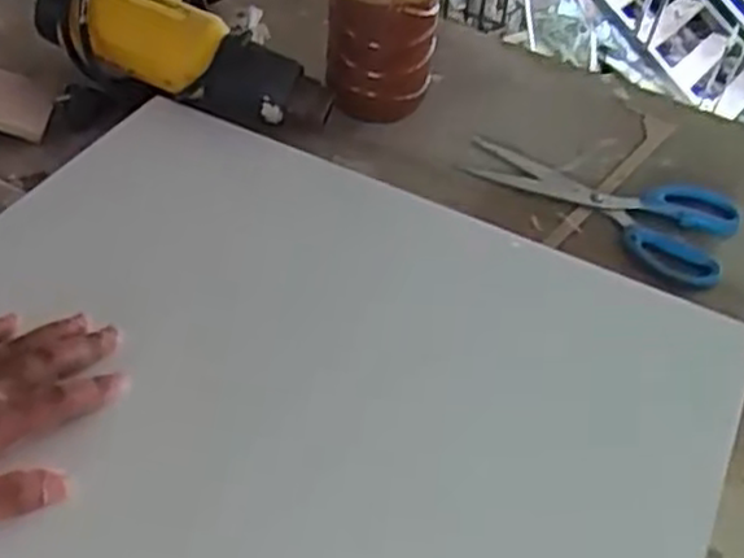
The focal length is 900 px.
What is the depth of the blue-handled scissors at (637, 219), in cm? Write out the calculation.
Edges: (466, 170), (735, 232)
Real span across the view ≈ 20.7 cm
Span in the image = √((735 - 466)² + (232 - 170)²) = 276 px
Depth = focal length × real span / span in the image = 900 × 20.7 / 276 = 67.5 cm
